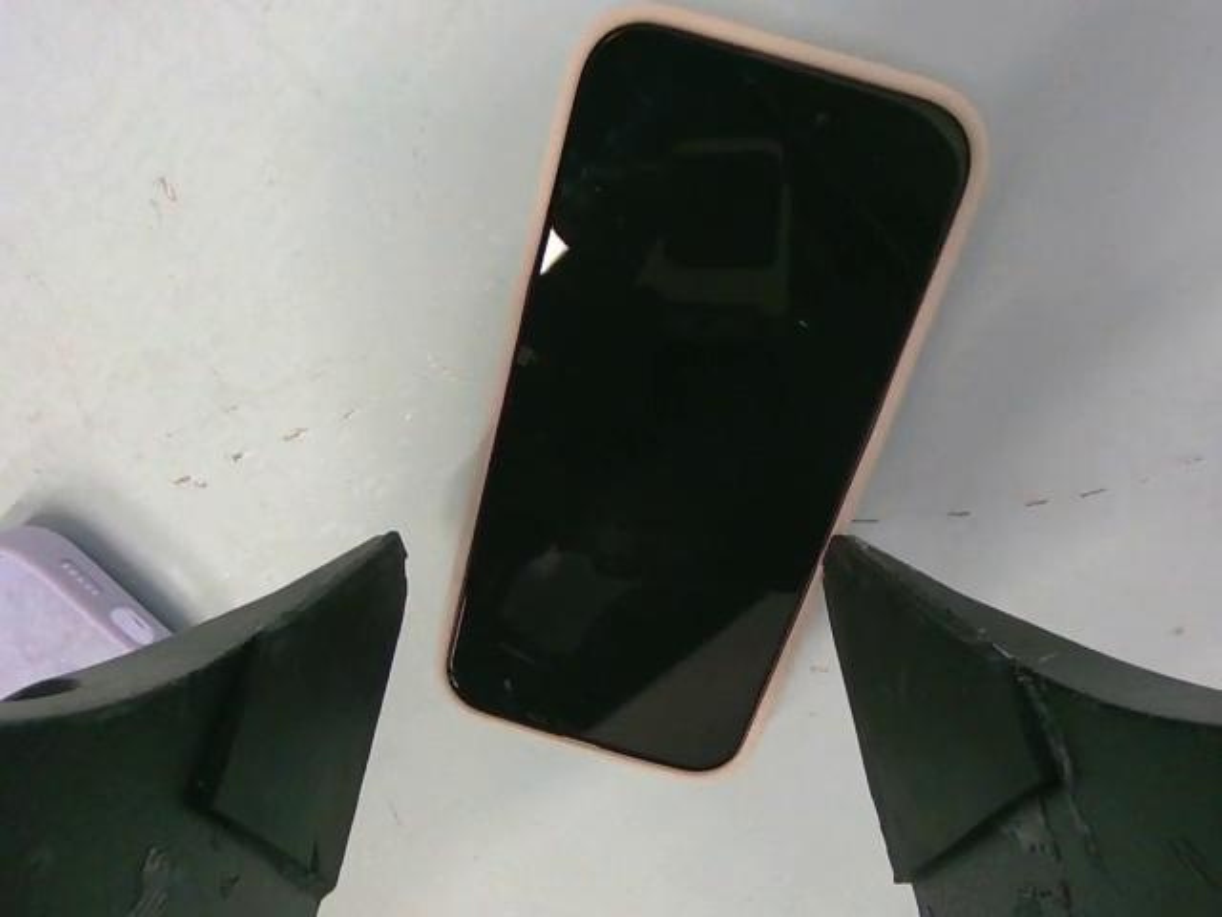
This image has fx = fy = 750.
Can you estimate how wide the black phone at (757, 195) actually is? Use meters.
Around 0.075 m

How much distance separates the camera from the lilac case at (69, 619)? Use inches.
Around 7.4 in

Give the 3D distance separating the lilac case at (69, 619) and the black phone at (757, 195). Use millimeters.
Around 194 mm

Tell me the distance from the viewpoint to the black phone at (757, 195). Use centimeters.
Around 13.9 cm

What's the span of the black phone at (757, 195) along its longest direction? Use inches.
Around 6.1 in

